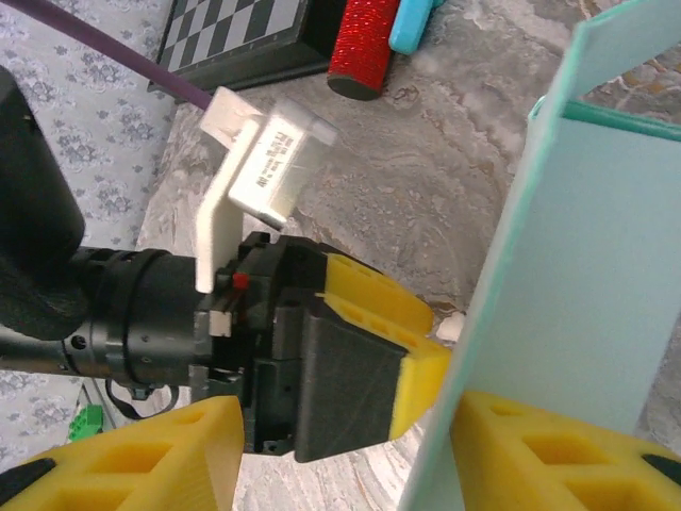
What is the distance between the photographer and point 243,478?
328mm

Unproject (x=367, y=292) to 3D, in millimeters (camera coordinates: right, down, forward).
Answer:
(13, 18, 206)

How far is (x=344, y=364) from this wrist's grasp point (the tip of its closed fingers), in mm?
49

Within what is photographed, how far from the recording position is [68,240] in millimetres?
148

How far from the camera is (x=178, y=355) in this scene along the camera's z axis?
0.161 meters

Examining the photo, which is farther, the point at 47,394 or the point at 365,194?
the point at 47,394

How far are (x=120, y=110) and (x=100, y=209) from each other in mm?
144

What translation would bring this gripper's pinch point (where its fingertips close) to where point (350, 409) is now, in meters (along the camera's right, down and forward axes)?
(0.002, 0.019, 0.053)

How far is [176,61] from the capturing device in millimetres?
509

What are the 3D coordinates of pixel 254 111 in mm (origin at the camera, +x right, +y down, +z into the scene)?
(-32, -52, 150)

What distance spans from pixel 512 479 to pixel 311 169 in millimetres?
109

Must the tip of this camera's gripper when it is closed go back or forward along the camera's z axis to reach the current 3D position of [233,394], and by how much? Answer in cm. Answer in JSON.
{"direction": "forward", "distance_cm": 4.6}

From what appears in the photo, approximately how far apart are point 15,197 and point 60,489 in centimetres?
10.0

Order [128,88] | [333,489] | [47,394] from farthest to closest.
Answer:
1. [47,394]
2. [128,88]
3. [333,489]

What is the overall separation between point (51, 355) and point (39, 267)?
42mm

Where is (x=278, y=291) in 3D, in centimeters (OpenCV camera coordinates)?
(-2.6, 1.4, 16.7)

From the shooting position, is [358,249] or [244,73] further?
[244,73]

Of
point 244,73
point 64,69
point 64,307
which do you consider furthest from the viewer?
point 64,69

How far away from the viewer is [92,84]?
21.72 inches

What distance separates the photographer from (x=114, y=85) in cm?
56.8

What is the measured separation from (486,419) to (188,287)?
0.127m

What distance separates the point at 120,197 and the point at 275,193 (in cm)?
56.4

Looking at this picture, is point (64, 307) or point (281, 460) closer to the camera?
point (64, 307)

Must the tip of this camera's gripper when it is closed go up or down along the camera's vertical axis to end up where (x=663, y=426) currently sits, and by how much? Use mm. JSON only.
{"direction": "down", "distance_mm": 29}

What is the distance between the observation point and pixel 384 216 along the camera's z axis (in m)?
0.276

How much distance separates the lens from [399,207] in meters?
0.268

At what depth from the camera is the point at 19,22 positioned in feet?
1.611
